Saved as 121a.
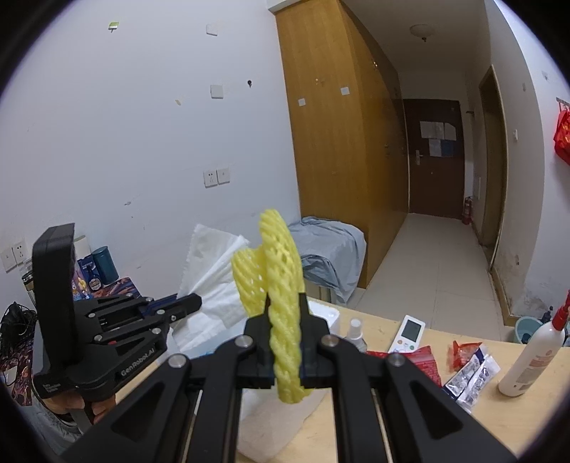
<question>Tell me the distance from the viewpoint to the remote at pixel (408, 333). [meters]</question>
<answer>The range from the camera to the remote at pixel (408, 333) is 0.33m.</answer>
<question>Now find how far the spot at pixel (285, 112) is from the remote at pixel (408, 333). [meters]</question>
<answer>Measured point to point, the remote at pixel (408, 333) and the spot at pixel (285, 112) are 1.68m apart.</answer>
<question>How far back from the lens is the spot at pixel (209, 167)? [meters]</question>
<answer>The spot at pixel (209, 167) appears at a camera distance of 1.10m.</answer>
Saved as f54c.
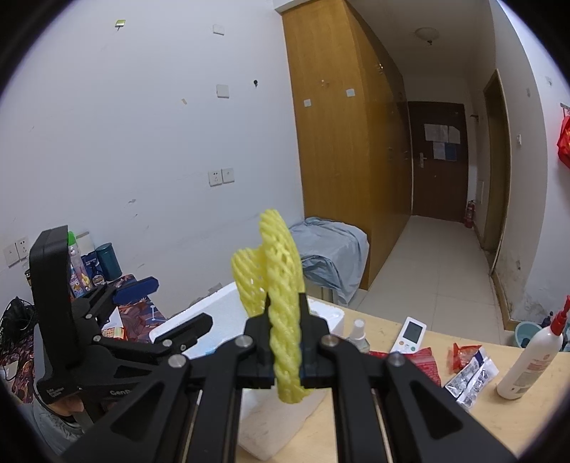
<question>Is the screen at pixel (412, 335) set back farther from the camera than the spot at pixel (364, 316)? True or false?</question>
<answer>False.</answer>
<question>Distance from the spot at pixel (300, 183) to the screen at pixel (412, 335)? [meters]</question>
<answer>The screen at pixel (412, 335) and the spot at pixel (300, 183) sit about 1.56m from each other.</answer>
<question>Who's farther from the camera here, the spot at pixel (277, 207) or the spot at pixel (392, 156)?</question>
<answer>Depth comparison of the spot at pixel (277, 207) and the spot at pixel (392, 156): the farther is the spot at pixel (392, 156).</answer>
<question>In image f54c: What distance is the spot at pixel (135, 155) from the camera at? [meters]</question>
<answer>The spot at pixel (135, 155) appears at a camera distance of 0.76m.</answer>
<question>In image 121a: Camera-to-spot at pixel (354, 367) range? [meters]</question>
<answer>The distance between the lens and the spot at pixel (354, 367) is 0.06m.</answer>
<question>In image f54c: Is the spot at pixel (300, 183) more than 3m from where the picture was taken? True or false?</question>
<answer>False.</answer>
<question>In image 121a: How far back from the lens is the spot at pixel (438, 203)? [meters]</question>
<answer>The spot at pixel (438, 203) lies at roughly 3.06m from the camera.</answer>
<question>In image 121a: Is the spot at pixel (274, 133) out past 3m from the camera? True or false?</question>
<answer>False.</answer>
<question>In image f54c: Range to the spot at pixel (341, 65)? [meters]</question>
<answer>The estimated depth of the spot at pixel (341, 65) from the camera is 1.14m.</answer>
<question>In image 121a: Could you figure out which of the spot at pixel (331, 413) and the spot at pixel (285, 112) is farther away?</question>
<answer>Between the spot at pixel (285, 112) and the spot at pixel (331, 413), the one that lies farther from the camera is the spot at pixel (285, 112).</answer>
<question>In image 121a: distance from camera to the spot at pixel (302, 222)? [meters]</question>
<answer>The spot at pixel (302, 222) lies at roughly 1.77m from the camera.</answer>
